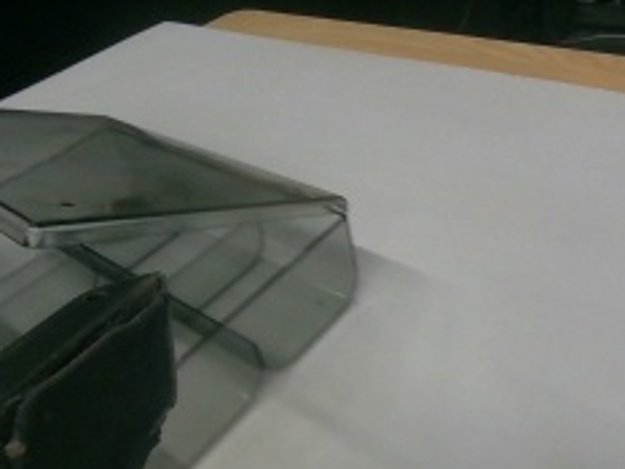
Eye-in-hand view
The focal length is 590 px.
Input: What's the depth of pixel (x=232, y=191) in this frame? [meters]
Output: 0.249 meters
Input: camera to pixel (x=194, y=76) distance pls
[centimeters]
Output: 51.0 centimeters
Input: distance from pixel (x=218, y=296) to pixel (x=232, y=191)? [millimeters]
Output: 60 millimeters
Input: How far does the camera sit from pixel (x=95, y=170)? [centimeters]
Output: 26.1 centimeters
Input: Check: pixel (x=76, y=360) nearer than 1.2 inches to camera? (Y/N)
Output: N
